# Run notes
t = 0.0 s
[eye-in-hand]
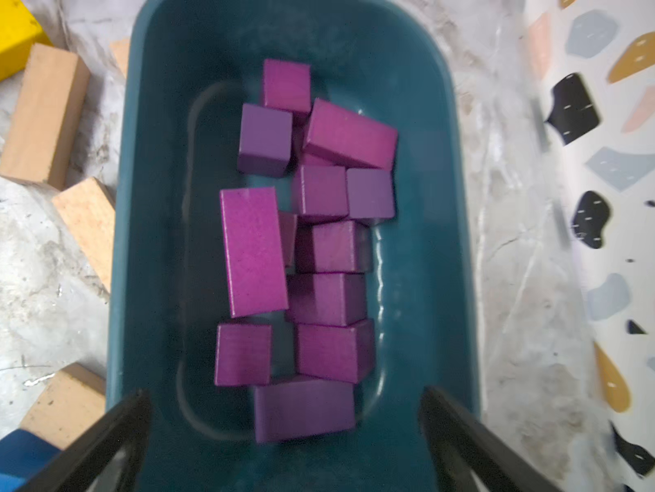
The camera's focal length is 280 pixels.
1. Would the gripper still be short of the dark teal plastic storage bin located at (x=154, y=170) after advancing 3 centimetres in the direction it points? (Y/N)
Y
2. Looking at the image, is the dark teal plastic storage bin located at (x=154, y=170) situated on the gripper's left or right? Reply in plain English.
Left.
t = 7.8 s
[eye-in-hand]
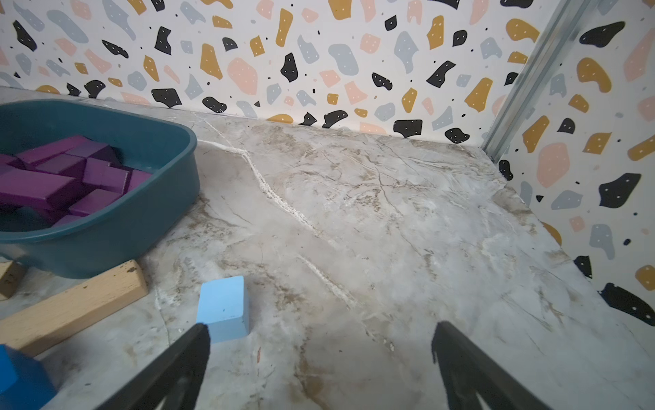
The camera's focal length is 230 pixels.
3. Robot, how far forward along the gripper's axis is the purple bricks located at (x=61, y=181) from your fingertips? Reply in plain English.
I'd say 12.9 centimetres.
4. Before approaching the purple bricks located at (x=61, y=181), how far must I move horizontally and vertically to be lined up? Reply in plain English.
Approximately 23.7 centimetres to the left and 1.2 centimetres up.
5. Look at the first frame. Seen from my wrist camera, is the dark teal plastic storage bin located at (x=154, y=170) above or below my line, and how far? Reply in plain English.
Target offset 5.8 centimetres up.
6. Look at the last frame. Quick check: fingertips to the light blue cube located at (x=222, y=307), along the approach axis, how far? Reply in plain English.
Roughly 4.5 centimetres ahead of the tips.
